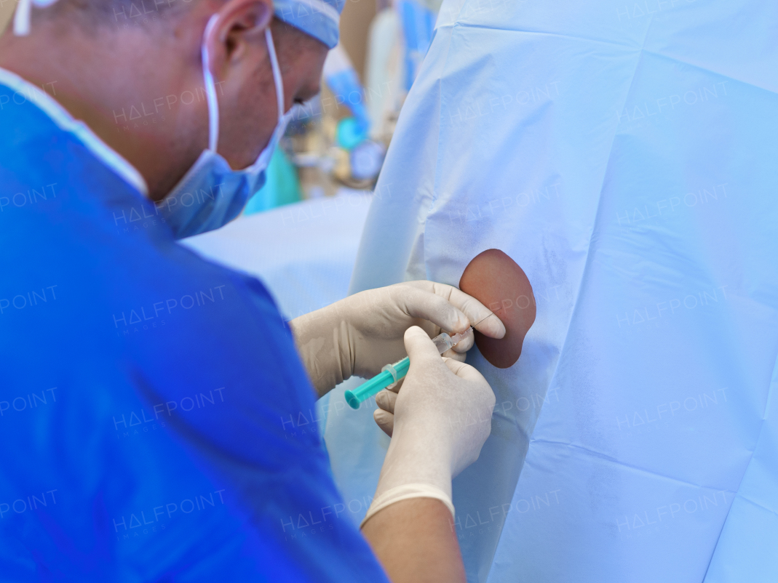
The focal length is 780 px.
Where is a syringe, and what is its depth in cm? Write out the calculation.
Position in the image: (397, 371)
Edges: (347, 400), (471, 328)
Size in the image = √((471 - 347)² + (400 - 328)²) = 143 px
Actual size ≈ 12.4 cm
Distance from the camera = focal length × actual size / size in the image = 780 × 12.4 / 143 = 67.6 cm
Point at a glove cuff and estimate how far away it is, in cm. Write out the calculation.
Position in the image: (407, 495)
Edges: (370, 506), (449, 495)
Size in the image = √((449 - 370)² + (506 - 495)²) = 80 px
Actual size ≈ 6.1 cm
Distance from the camera = focal length × actual size / size in the image = 780 × 6.1 / 80 = 59.5 cm
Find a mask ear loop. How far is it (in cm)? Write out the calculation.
Position in the image: (211, 87)
Edges: (211, 16), (215, 152)
Size in the image = √((215 - 211)² + (152 - 16)²) = 136 px
Actual size ≈ 9.2 cm
Distance from the camera = focal length × actual size / size in the image = 780 × 9.2 / 136 = 52.8 cm
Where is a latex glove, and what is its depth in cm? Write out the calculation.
Position in the image: (383, 328)
Edges: (298, 350), (481, 304)
Size in the image = √((481 - 298)² + (350 - 304)²) = 189 px
Actual size ≈ 19.0 cm
Distance from the camera = focal length × actual size / size in the image = 780 × 19.0 / 189 = 78.4 cm
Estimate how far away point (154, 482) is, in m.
0.451
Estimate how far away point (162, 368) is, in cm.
45.4
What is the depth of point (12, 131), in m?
0.471
